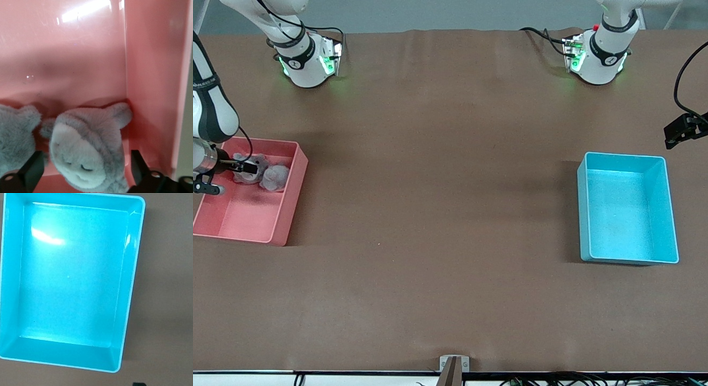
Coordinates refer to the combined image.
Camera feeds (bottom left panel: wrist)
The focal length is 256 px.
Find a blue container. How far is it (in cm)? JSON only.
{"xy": [67, 275], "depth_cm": 55.6}
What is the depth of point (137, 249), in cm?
44.3
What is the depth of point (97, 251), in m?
0.54
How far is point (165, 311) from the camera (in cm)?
56.1
